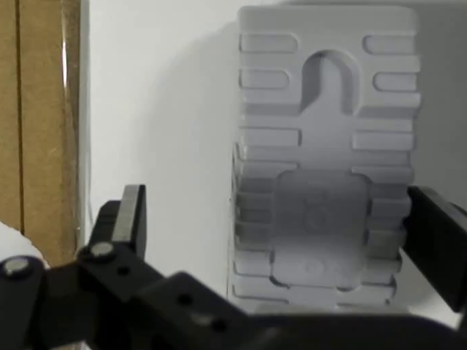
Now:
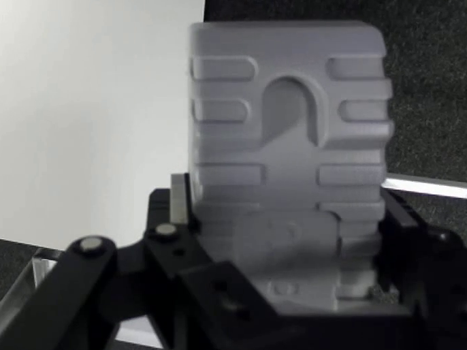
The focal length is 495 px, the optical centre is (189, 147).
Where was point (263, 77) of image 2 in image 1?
moved
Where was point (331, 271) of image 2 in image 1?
moved
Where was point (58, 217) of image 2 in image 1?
out of view
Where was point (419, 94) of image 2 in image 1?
out of view
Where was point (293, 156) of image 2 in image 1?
moved
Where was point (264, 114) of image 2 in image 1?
moved
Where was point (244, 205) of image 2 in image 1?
moved
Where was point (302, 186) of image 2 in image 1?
moved
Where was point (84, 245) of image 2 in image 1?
on the gripper
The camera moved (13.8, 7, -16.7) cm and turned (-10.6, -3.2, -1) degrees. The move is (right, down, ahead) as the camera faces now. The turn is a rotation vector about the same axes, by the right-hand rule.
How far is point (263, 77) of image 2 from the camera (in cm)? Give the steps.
Same point in image 1: it moved, so can't triangulate
Depth ≈ 13.2 cm
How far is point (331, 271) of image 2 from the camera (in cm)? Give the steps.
Same point in image 1: it moved, so can't triangulate
Depth ≈ 14.2 cm
